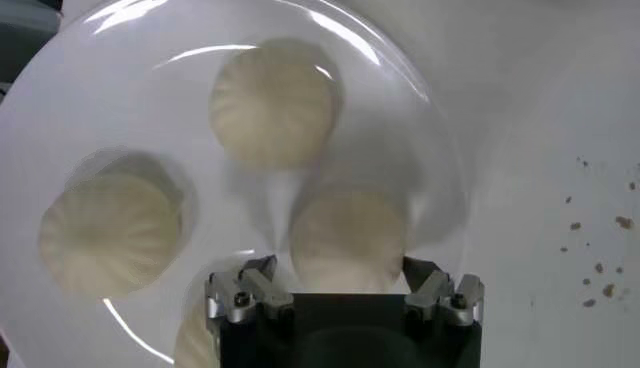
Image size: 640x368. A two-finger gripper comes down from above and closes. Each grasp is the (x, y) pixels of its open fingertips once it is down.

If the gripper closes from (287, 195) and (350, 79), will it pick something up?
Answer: No

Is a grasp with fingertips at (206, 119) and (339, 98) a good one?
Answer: Yes

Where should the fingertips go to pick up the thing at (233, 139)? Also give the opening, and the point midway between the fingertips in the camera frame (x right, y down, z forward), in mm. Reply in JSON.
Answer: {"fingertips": [[272, 177], [274, 39]], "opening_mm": 90, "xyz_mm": [-34, -50, 219]}

